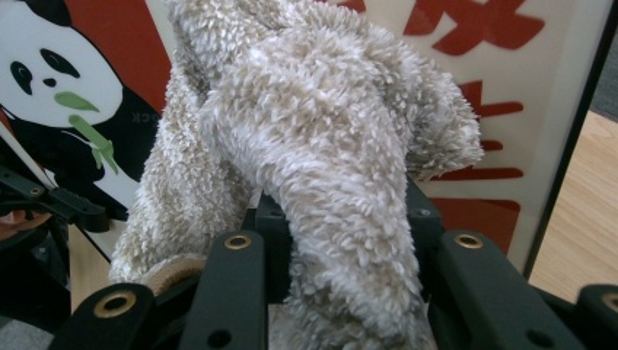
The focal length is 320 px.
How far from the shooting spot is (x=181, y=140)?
100 millimetres

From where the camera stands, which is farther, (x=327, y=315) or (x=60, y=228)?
(x=60, y=228)

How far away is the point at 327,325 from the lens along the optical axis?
7.2 cm

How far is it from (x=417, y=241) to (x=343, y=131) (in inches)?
1.28

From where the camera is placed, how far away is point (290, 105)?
0.08 metres

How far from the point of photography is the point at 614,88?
106.4 centimetres

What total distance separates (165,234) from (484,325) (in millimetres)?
89

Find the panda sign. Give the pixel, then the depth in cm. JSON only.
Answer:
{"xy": [538, 110], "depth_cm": 10.5}

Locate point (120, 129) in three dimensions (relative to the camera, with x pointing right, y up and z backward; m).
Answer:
(-0.100, 0.024, -0.168)

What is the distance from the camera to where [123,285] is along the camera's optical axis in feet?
0.20

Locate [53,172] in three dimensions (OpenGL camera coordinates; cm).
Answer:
(-17.3, 0.1, -21.3)

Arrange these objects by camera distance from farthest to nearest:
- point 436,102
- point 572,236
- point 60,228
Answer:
point 60,228
point 572,236
point 436,102

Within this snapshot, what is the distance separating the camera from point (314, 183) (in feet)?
0.24

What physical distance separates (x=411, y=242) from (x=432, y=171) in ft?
0.12

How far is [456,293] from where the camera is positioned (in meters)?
0.06

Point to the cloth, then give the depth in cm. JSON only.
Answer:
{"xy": [314, 146], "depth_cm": 7.7}

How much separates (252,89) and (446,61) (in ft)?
0.17

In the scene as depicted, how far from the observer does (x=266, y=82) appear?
81 mm

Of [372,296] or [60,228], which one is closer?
[372,296]
